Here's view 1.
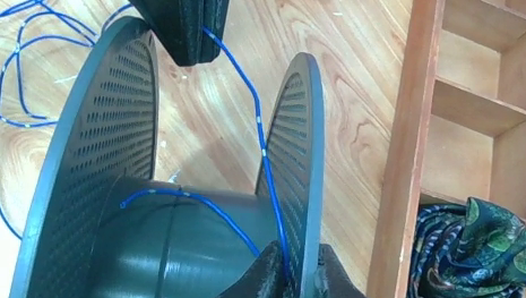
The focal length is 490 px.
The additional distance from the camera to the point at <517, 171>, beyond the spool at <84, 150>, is 0.184 m.
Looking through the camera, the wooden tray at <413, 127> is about 0.327 m away.
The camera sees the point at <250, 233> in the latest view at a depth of 0.186 m.
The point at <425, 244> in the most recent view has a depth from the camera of 0.286 m.
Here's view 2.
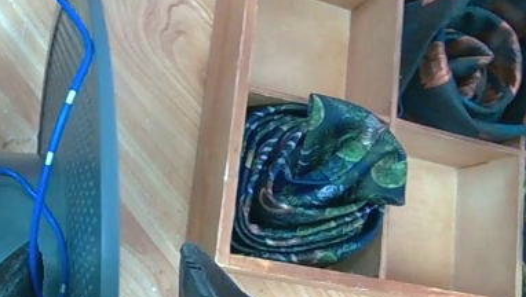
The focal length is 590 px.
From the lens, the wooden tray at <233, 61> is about 0.308 m away.
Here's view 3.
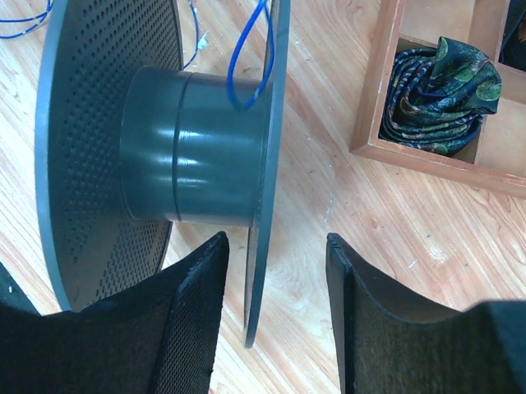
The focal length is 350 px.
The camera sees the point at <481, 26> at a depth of 0.291 m.
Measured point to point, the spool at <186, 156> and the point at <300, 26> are 0.205 m apart.
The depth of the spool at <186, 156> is 0.161 m.
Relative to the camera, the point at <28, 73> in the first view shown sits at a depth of 0.329 m.
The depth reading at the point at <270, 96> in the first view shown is 0.355 m.
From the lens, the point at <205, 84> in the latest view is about 0.171 m away.
